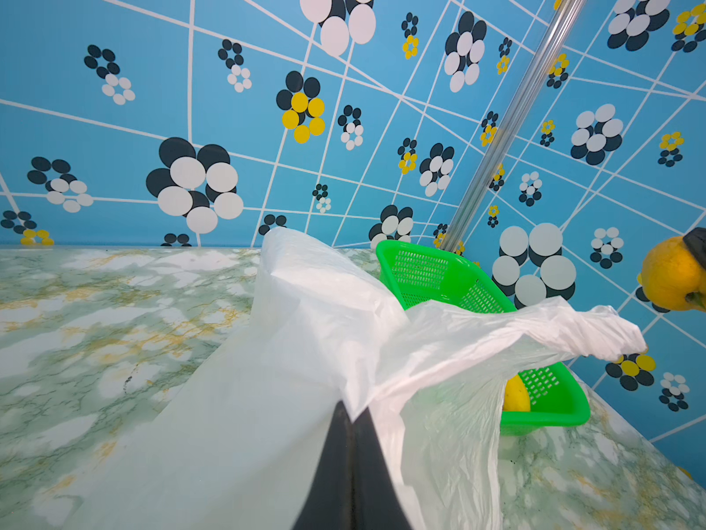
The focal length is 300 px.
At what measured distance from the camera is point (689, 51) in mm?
531

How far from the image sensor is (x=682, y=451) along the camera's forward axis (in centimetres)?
57.1

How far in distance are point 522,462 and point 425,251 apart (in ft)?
1.219

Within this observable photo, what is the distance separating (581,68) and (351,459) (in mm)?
919

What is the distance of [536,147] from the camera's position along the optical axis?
752 mm

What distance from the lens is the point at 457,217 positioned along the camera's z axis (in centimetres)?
91.8

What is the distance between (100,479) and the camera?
0.277 meters

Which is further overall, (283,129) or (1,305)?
(283,129)

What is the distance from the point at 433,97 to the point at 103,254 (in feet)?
2.304

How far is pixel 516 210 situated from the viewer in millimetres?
798

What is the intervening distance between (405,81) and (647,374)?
2.407 ft

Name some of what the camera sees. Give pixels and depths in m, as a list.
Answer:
- yellow-orange fruit (678, 274): 0.266 m

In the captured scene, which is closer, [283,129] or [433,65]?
[283,129]

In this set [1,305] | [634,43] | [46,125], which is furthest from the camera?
[634,43]

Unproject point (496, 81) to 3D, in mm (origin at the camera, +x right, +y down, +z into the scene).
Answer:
(351, -421, 708)

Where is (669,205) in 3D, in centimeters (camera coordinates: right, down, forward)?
(60.3, -10.7, 56.7)

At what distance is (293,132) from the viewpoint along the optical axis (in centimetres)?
56.0

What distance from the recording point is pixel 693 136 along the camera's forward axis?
0.535 m
